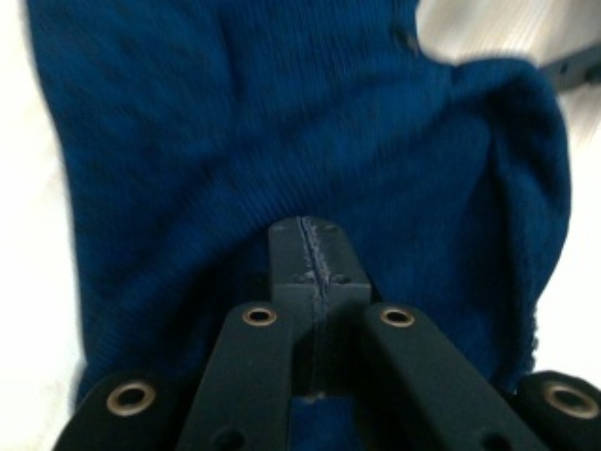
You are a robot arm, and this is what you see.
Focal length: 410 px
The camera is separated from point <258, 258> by 16cm.
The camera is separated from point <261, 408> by 5cm.
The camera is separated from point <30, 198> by 16cm.
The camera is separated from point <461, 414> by 5cm.
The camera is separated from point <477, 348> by 18cm.
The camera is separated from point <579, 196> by 20cm.
